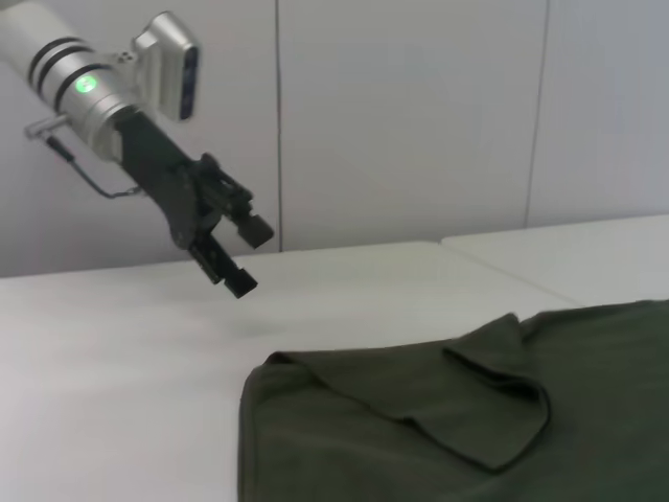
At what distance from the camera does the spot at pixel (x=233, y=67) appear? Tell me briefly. 77.5 centimetres or so.
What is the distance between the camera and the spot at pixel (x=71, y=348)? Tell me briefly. 51.8 centimetres, roughly.
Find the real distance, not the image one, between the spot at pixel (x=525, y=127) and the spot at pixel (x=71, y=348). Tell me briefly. It's about 69.0 centimetres.
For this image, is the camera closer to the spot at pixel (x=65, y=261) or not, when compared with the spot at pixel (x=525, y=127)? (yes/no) Yes.
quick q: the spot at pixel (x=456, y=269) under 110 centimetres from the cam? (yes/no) Yes.
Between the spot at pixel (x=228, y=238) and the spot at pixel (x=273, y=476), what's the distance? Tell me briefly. It's about 50.6 centimetres.
